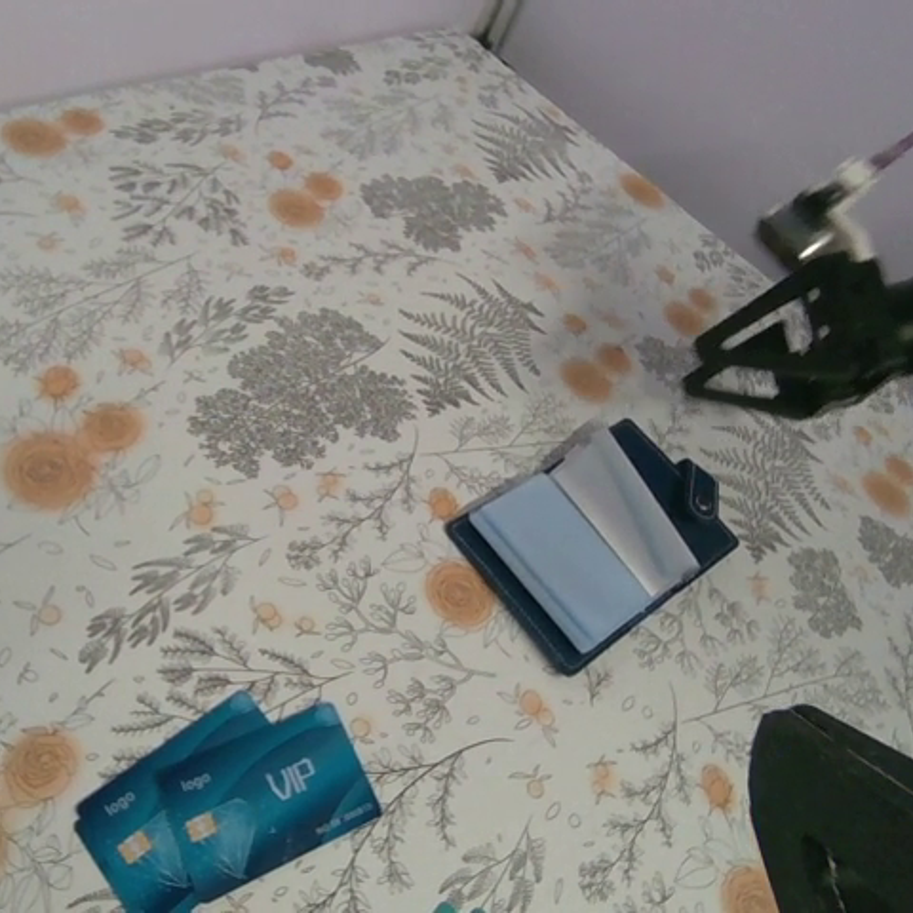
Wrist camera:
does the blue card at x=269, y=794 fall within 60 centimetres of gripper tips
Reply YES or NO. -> YES.
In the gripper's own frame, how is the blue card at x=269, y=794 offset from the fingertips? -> 4.0 centimetres left, 20.5 centimetres down and 18.2 centimetres forward.
